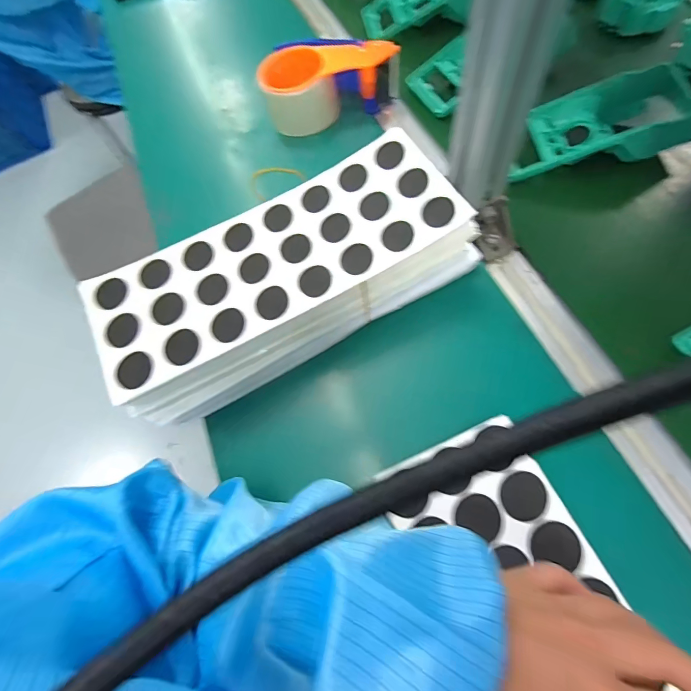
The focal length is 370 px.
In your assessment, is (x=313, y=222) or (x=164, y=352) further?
(x=313, y=222)

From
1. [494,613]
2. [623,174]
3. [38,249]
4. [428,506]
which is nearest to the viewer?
[494,613]

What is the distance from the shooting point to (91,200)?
90.2 cm

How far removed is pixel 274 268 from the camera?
304 mm

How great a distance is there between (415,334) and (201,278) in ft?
0.640

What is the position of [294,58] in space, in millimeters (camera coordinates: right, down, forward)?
(-58, -331, 432)

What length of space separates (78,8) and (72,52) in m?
0.115

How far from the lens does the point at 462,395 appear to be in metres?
0.345

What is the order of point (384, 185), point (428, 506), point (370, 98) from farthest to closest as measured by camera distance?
point (370, 98) → point (384, 185) → point (428, 506)

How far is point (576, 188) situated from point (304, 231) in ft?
1.074

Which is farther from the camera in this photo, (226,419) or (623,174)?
(623,174)

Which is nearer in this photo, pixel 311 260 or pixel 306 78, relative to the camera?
pixel 311 260

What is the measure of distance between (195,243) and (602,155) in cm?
43.5

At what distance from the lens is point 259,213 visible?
32.7 cm

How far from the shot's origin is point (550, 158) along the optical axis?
1.399 ft

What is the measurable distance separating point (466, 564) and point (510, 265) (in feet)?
0.933

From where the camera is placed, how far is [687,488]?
0.275 metres

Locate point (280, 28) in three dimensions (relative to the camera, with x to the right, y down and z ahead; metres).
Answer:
(-0.131, -0.638, 0.754)

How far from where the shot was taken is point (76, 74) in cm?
101.9

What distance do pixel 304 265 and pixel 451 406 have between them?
0.185 m

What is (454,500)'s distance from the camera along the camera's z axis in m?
0.281

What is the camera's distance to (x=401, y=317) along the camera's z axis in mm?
352

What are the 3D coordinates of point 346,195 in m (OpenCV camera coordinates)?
(0.001, -0.130, 0.323)
